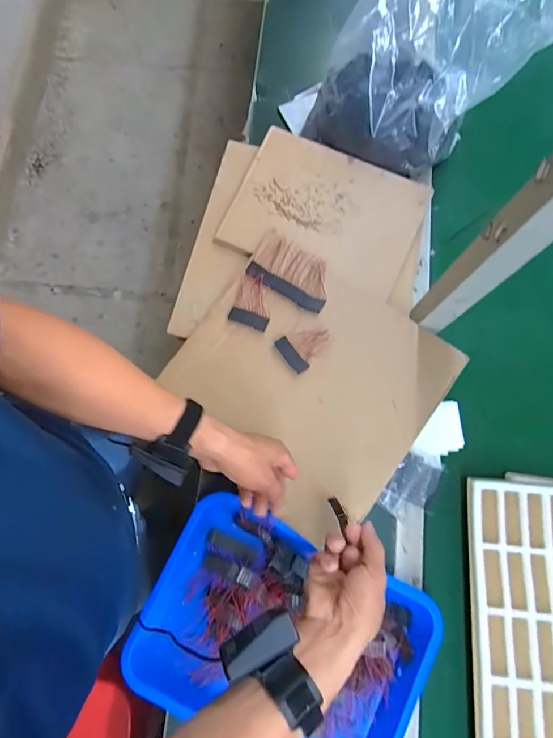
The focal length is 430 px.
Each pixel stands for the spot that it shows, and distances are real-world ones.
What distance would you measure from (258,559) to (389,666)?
0.222 m

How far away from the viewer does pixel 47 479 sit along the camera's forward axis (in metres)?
0.279

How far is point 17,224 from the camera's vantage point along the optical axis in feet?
4.880

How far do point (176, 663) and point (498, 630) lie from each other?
42.2 centimetres

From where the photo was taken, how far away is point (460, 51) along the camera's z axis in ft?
2.078

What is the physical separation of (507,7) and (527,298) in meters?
0.390

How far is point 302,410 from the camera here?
2.056 feet

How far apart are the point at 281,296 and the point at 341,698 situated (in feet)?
1.856

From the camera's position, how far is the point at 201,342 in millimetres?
634

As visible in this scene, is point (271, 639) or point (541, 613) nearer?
point (271, 639)

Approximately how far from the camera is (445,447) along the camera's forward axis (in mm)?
662

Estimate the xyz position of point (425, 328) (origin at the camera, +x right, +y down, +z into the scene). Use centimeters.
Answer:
(22.2, -6.0, 64.3)

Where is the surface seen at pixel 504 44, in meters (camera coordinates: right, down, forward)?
(0.319, -0.454, 0.616)

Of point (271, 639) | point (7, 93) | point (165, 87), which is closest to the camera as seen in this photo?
point (271, 639)

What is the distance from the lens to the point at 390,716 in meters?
0.548

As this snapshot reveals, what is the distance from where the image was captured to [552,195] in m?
0.356

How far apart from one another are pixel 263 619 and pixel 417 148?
67.8 centimetres

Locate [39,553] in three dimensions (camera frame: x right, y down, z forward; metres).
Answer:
(-0.147, 0.114, 0.258)

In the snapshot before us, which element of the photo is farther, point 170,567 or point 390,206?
point 390,206

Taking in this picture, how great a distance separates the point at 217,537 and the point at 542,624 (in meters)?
0.444

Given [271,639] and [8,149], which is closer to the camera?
[271,639]

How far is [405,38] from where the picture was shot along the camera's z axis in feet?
2.339

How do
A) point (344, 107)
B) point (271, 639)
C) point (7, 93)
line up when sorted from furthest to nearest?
point (7, 93), point (344, 107), point (271, 639)
